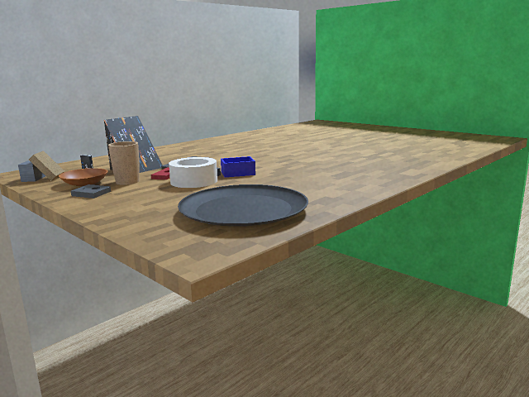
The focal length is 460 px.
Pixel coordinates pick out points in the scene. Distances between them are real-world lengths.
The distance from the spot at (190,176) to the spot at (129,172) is 156 mm.
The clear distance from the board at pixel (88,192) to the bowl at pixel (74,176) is 15 mm.
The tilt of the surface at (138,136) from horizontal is 53°.
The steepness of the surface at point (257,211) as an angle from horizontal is 0°.
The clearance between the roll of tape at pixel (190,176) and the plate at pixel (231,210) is 86 mm.
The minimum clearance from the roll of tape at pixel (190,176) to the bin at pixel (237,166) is 22 mm.
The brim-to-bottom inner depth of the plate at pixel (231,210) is 14 mm.
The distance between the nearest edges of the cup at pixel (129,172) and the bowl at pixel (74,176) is 16 mm.
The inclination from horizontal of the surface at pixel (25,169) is 90°.
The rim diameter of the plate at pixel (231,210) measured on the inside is 238 mm.
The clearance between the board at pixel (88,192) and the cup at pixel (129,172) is 54 mm.
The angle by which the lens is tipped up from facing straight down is 73°.
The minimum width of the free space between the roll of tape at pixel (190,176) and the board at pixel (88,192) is 134 mm.
